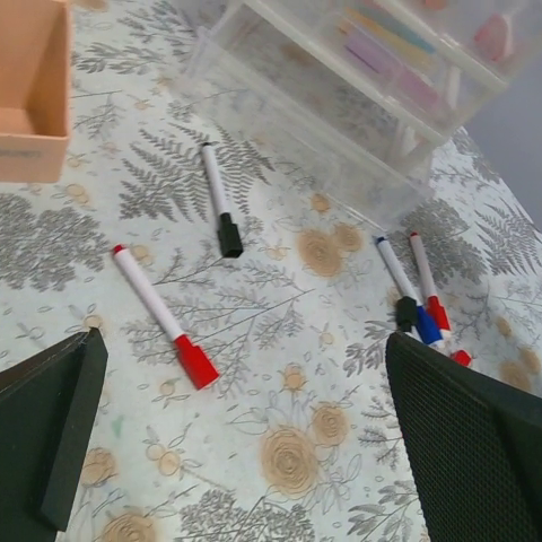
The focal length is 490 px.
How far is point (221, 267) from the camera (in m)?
0.35
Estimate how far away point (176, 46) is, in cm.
45.1
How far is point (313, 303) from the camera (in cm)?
37.4
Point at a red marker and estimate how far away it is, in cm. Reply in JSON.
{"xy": [202, 373], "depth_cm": 29.1}
